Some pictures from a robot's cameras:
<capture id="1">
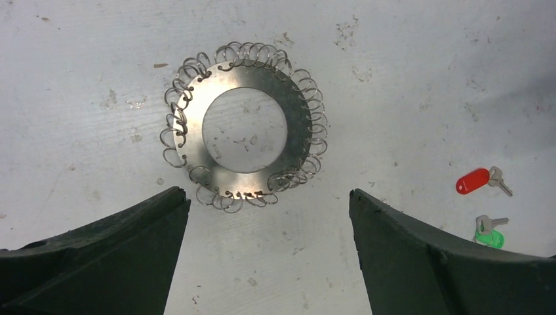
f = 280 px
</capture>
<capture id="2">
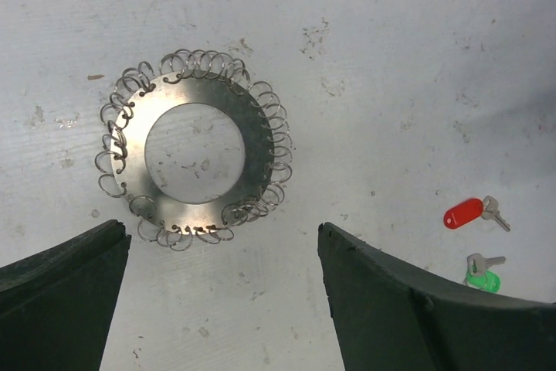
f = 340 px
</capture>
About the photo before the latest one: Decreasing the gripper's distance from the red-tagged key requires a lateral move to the right.
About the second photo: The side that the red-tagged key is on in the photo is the right.
